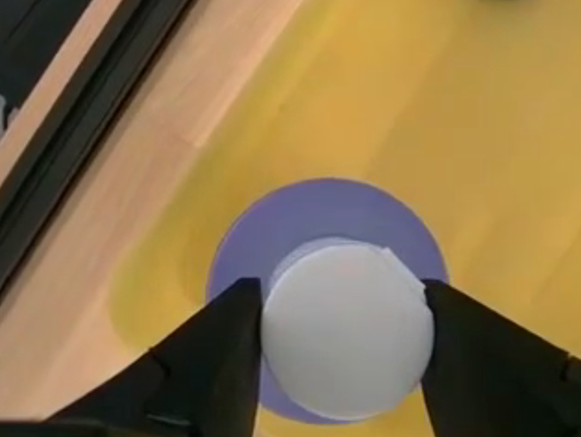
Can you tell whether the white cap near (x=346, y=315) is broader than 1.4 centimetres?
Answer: yes
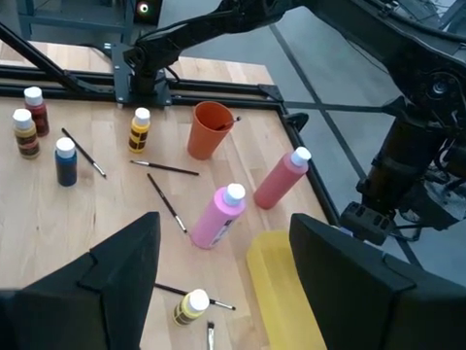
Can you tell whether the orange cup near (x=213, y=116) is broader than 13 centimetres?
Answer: no
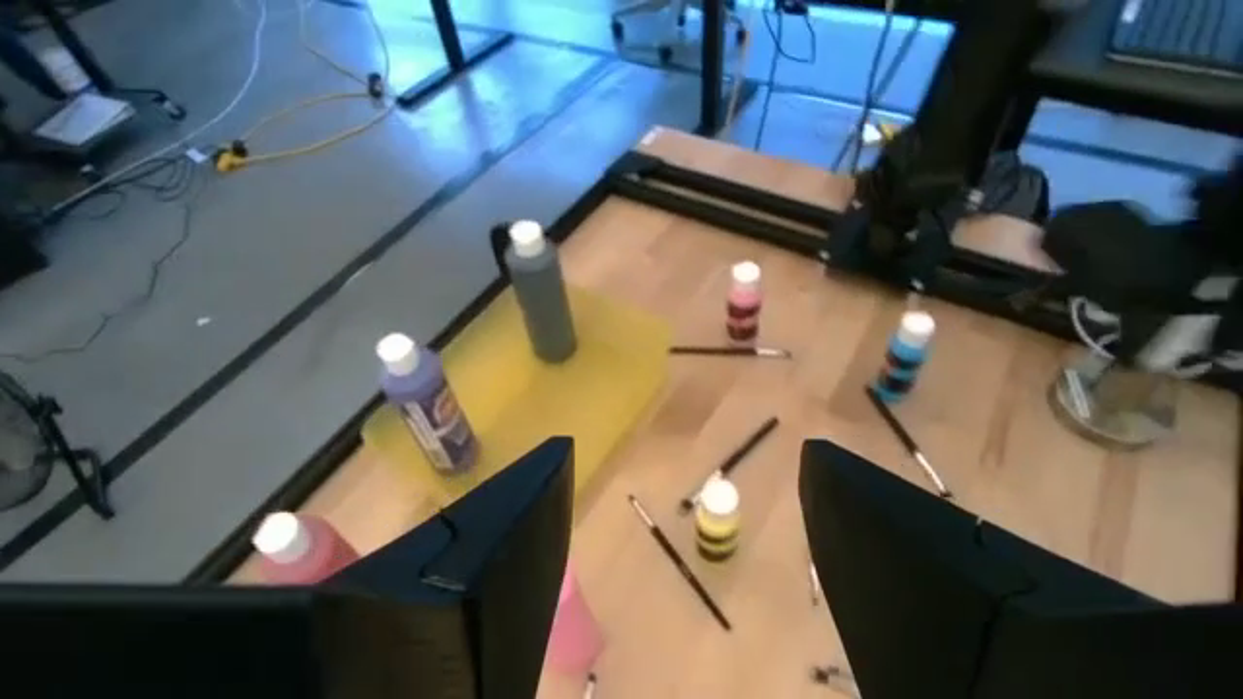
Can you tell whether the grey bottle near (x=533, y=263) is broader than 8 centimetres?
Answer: no
